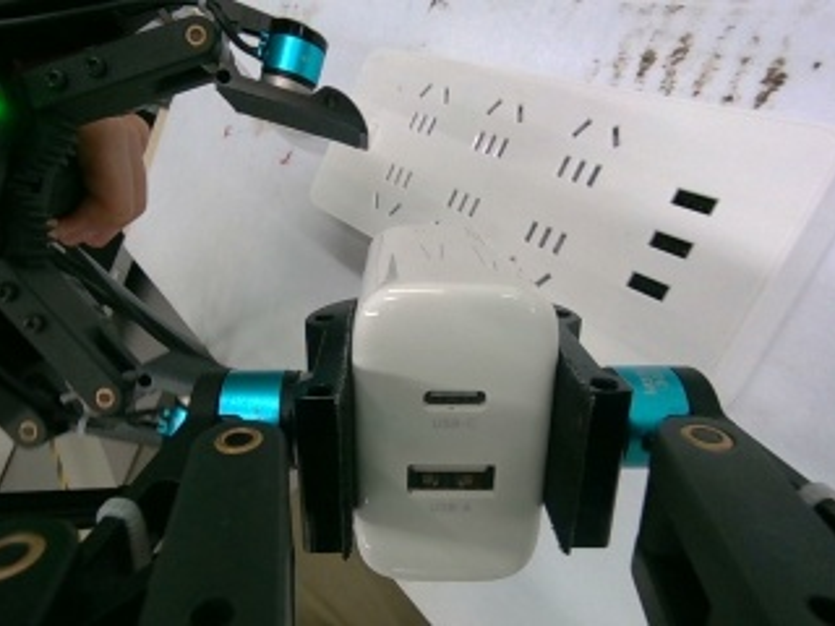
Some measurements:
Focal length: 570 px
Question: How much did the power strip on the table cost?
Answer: I can't tell its price from the photo.

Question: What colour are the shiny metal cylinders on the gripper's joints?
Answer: Bright turquoise blue

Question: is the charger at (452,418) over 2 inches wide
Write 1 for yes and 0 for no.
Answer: 0

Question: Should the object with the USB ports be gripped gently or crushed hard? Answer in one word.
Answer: Gently

